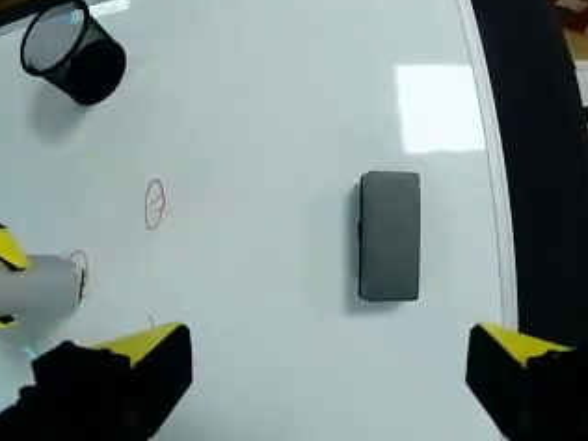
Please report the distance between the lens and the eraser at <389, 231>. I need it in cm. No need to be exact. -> 32 cm or so.
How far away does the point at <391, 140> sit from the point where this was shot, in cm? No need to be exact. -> Maybe 36 cm.
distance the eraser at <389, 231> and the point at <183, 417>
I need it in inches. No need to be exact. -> Best guess: 11 in.
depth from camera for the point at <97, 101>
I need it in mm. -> Maybe 386 mm.
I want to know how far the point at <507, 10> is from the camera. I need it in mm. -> About 362 mm from the camera.
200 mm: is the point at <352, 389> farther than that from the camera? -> Yes.
